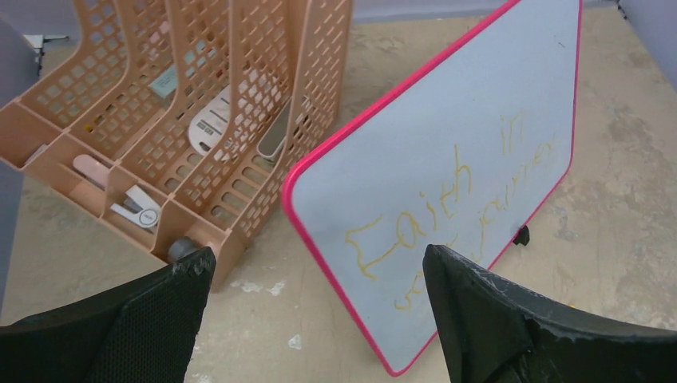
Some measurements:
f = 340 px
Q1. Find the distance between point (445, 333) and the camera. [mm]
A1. Estimated at 132 mm.

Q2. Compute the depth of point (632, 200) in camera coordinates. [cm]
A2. It's 54 cm away.

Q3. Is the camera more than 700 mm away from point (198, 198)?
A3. No

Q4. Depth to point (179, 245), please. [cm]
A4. 42 cm from the camera.

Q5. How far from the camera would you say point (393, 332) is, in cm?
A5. Roughly 35 cm.

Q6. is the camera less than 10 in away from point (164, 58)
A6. No

